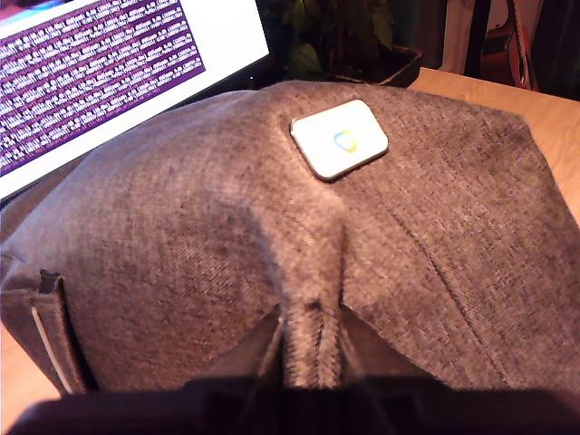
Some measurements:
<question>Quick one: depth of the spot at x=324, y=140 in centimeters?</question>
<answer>Roughly 13.9 cm from the viewpoint.</answer>
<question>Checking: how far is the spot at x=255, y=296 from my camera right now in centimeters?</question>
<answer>Roughly 12.2 cm from the viewpoint.</answer>
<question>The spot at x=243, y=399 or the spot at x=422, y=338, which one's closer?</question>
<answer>Should be the spot at x=243, y=399.</answer>
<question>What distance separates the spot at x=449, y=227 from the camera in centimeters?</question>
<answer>It's roughly 14.5 cm from the lens.</answer>
